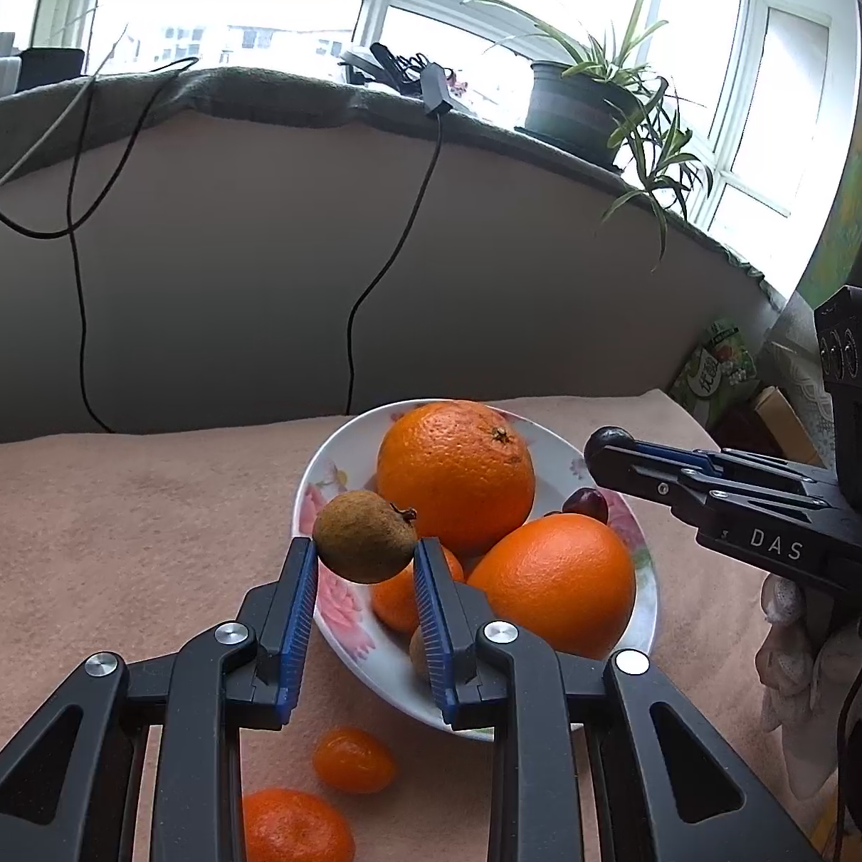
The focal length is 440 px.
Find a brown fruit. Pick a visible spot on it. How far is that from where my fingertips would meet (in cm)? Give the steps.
Where the fingertips would meet: pixel (365, 552), depth ≈ 13.1 cm
Brown fruit: pixel (366, 545), depth ≈ 11.3 cm
Ahead = object depth - fingertip depth = 11.3 - 13.1 = -1.8 cm
Right of the fingertips ≈ 0.0 cm
Down from the fingertips ≈ -0.7 cm
Distance = √(ahead² + right² + down²) = √((-1.8)² + 0.0² + (-0.7)²) = 1.9 cm
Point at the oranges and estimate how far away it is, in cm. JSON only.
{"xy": [456, 474], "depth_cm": 16.4}
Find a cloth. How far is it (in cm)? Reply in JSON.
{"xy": [19, 570], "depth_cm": 14.2}
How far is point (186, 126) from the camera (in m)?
0.22
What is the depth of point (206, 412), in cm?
38.4
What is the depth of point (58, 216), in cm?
22.2
